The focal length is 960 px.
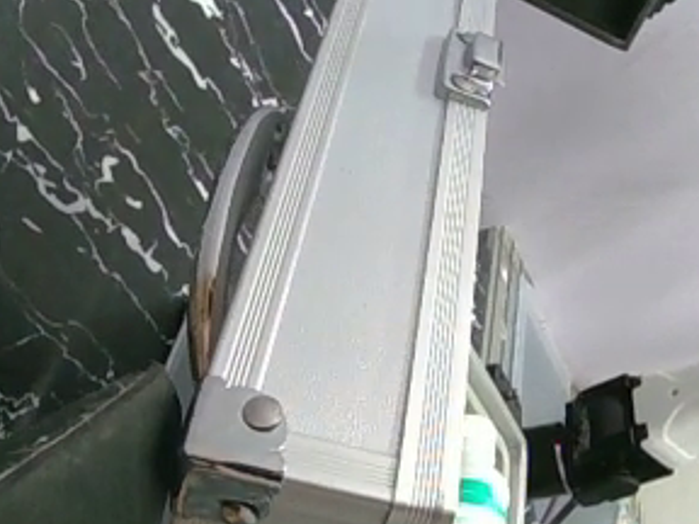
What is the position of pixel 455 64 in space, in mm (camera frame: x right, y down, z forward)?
(25, -47, 225)

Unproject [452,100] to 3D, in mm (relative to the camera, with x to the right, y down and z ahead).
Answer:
(24, -37, 219)

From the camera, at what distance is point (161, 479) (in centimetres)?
14.7

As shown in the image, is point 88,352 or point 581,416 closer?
point 88,352

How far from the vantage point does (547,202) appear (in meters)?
0.974

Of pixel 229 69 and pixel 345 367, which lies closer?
pixel 345 367

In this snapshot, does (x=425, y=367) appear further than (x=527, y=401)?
No

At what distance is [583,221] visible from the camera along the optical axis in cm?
98.5

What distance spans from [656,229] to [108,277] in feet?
2.266

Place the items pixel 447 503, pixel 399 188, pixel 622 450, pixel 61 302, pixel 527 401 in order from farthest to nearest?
pixel 527 401, pixel 622 450, pixel 61 302, pixel 399 188, pixel 447 503

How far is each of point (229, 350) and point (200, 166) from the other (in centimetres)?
37.7

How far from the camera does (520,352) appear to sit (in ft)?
3.160

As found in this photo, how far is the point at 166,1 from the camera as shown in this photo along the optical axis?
53.3 centimetres

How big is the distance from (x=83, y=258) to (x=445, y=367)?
294mm

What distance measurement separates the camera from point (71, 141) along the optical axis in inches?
17.12

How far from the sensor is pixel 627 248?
0.998 meters

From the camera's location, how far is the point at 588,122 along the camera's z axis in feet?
2.964

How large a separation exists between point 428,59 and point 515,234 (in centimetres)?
79.4

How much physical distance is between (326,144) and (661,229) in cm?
84.2

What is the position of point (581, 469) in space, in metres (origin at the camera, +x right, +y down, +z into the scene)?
(0.186, 0.167, 0.747)

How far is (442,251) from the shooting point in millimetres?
180

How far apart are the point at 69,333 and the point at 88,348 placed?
0.039ft

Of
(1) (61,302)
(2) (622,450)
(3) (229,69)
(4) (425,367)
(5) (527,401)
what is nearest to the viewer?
(4) (425,367)
